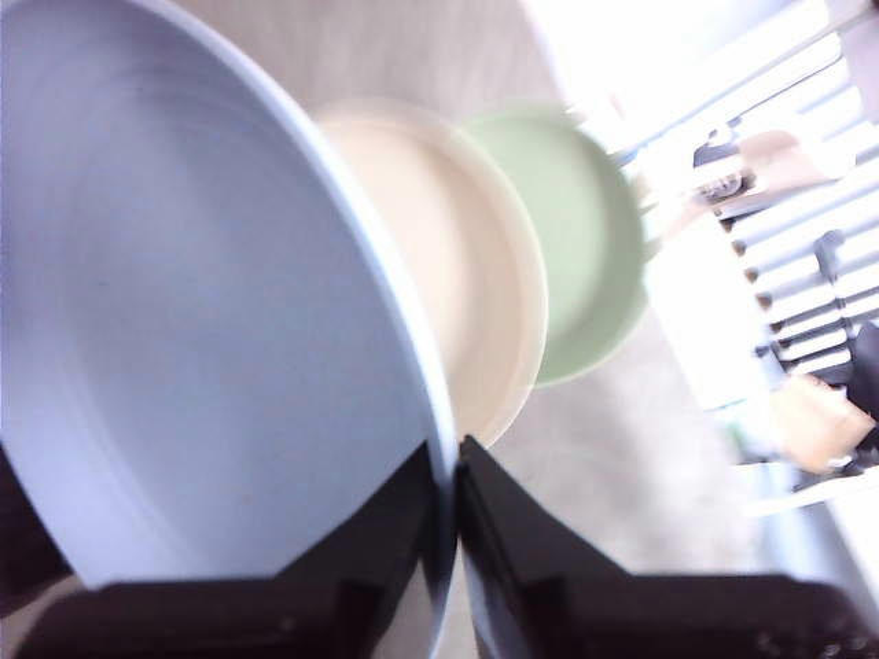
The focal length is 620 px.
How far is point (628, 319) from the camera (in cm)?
42.3
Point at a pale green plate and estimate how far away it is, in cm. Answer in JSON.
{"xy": [578, 199], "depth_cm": 43.0}
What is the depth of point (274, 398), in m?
0.16
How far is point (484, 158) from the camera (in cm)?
31.6
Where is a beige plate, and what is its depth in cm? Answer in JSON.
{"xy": [459, 225], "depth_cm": 33.4}
